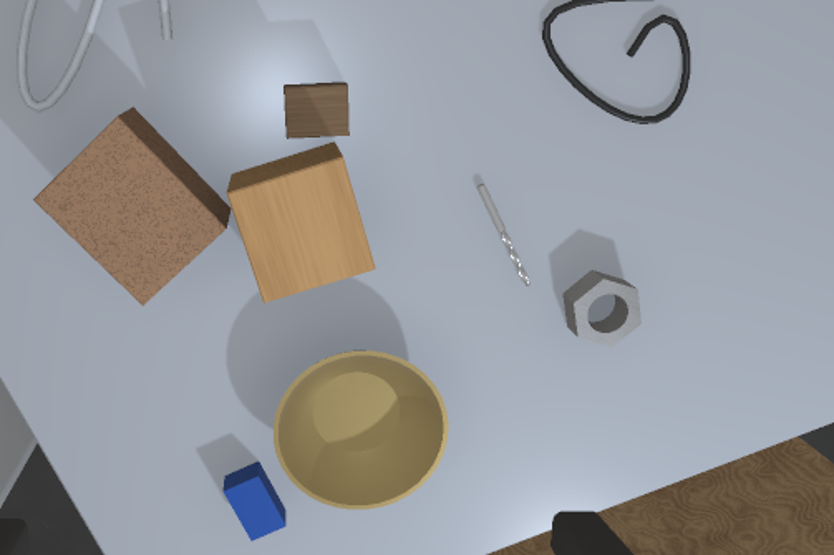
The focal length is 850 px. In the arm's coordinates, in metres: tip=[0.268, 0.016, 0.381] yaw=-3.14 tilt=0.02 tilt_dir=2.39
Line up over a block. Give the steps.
Block: pixel (299, 222)
Going straight down, the gripper lands at: (278, 227)
Gap right in the picture ≈ 0.010 m
Gap up in the picture ≈ 0.002 m
Picture right, in the arm's axes = (cos(yaw), sin(yaw)) = (cos(-3.14), sin(-3.14)) = (-1.000, -0.002)
Picture up, in the arm's axes = (-sin(yaw), cos(yaw)) = (0.002, -1.000)
Move = gap right · picture right + gap up · picture up = 0.010 · (-1.000, -0.002) + 0.002 · (0.002, -1.000) = (-0.010, -0.002) m
Goal = tip + move = (0.268, 0.016) + (-0.010, -0.002) = (0.258, 0.014) m
Distance to move = √((-0.010)² + (-0.002)²) = 0.010 m
Lined up to begin with (within 0.02 m)? 0.010 < 0.02, so yes
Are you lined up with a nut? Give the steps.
Nut: pixel (610, 325)
Going straight down, the gripper lands at: (278, 227)
Gap right in the picture ≈ 0.202 m
Gap up in the picture ≈ -0.075 m
Picture right, in the arm's axes = (cos(yaw), sin(yaw)) = (cos(-3.14), sin(-3.14)) = (-1.000, -0.002)
Picture up, in the arm's axes = (-sin(yaw), cos(yaw)) = (0.002, -1.000)
Move = gap right · picture right + gap up · picture up = 0.202 · (-1.000, -0.002) + (-0.075) · (0.002, -1.000) = (-0.202, 0.075) m
Goal = tip + move = (0.268, 0.016) + (-0.202, 0.075) = (0.066, 0.091) m
Distance to move = √((-0.202)² + 0.075²) = 0.215 m
Lined up (within 0.02 m)? 0.215 ≥ 0.02, so no
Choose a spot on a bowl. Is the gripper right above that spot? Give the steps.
Bowl: pixel (360, 429)
Going straight down, the gripper lands at: (278, 227)
Gap right in the picture ≈ 0.051 m
Gap up in the picture ≈ -0.147 m
Picture right, in the arm's axes = (cos(yaw), sin(yaw)) = (cos(-3.14), sin(-3.14)) = (-1.000, -0.002)
Picture up, in the arm's axes = (-sin(yaw), cos(yaw)) = (0.002, -1.000)
Move = gap right · picture right + gap up · picture up = 0.051 · (-1.000, -0.002) + (-0.147) · (0.002, -1.000) = (-0.051, 0.147) m
Goal = tip + move = (0.268, 0.016) + (-0.051, 0.147) = (0.217, 0.163) m
Distance to move = √((-0.051)² + 0.147²) = 0.156 m
Lined up (within 0.02 m)? 0.156 ≥ 0.02, so no
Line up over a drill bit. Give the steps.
Drill bit: pixel (501, 231)
Going straight down, the gripper lands at: (278, 227)
Gap right in the picture ≈ 0.133 m
Gap up in the picture ≈ -0.017 m
Picture right, in the arm's axes = (cos(yaw), sin(yaw)) = (cos(-3.14), sin(-3.14)) = (-1.000, -0.002)
Picture up, in the arm's axes = (-sin(yaw), cos(yaw)) = (0.002, -1.000)
Move = gap right · picture right + gap up · picture up = 0.133 · (-1.000, -0.002) + (-0.017) · (0.002, -1.000) = (-0.133, 0.017) m
Goal = tip + move = (0.268, 0.016) + (-0.133, 0.017) = (0.135, 0.033) m
Distance to move = √((-0.133)² + 0.017²) = 0.134 m
Lined up to begin with (within 0.02 m)? 0.134 ≥ 0.02, so no
